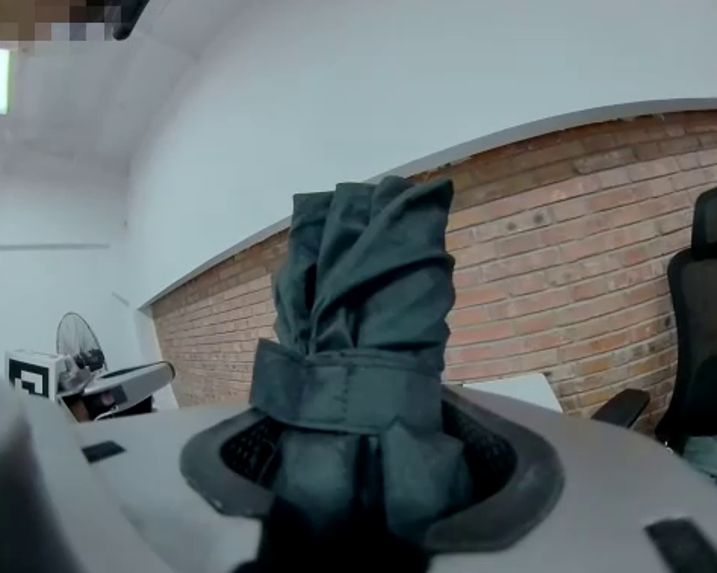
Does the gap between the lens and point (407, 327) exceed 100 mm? No.
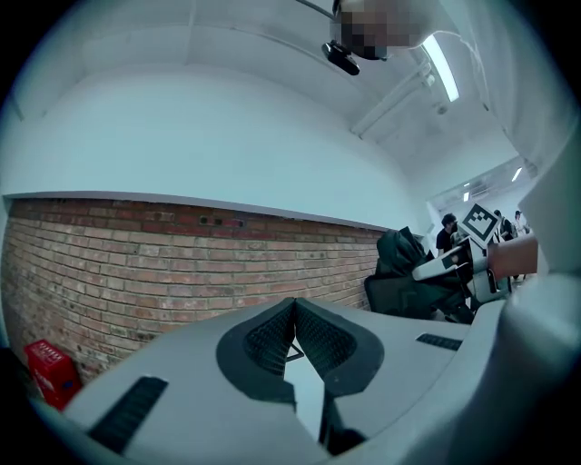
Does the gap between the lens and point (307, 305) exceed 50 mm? Yes.
